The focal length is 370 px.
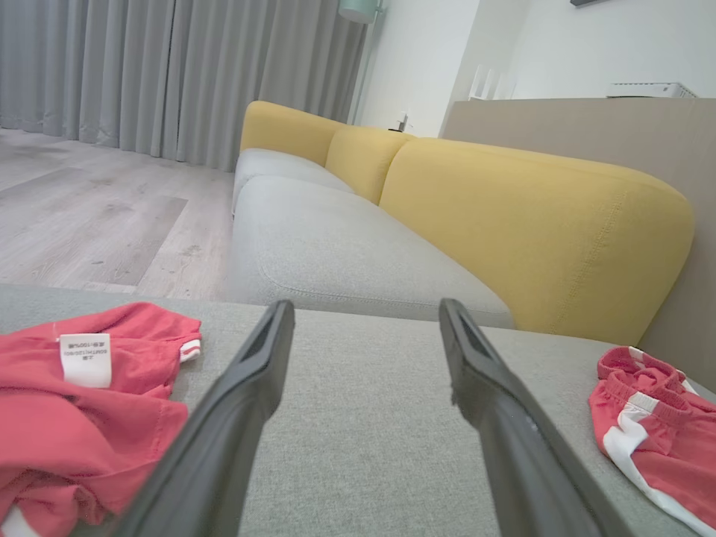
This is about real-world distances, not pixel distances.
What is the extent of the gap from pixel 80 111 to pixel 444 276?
11.294 ft

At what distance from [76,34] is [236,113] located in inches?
48.94

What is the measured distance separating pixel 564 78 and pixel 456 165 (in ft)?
2.63

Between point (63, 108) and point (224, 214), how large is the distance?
6.645 ft

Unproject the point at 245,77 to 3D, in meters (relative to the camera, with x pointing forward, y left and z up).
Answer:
(3.184, 0.965, 1.641)

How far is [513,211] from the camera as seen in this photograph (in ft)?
2.91

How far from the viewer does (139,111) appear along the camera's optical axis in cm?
302.6

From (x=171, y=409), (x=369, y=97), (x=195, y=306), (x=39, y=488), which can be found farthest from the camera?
(x=369, y=97)

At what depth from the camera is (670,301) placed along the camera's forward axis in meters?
0.79

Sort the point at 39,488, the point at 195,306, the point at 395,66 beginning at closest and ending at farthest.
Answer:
1. the point at 39,488
2. the point at 195,306
3. the point at 395,66

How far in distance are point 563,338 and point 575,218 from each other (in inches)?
10.80

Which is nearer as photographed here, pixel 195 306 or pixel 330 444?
pixel 330 444

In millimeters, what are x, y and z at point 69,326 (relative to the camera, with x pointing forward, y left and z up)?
(264, 211, -42)

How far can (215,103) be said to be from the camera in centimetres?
318.8

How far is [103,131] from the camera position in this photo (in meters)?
2.99

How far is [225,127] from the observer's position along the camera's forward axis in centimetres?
327.7

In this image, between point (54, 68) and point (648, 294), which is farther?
point (54, 68)

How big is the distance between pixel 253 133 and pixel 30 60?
180.6 centimetres

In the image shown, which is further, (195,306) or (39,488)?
(195,306)

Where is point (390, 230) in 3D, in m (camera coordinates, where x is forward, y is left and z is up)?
(1.038, -0.093, 0.106)

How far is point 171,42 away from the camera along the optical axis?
115.66 inches

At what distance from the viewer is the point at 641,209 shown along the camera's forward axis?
2.224 feet

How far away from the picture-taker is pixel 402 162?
5.085ft
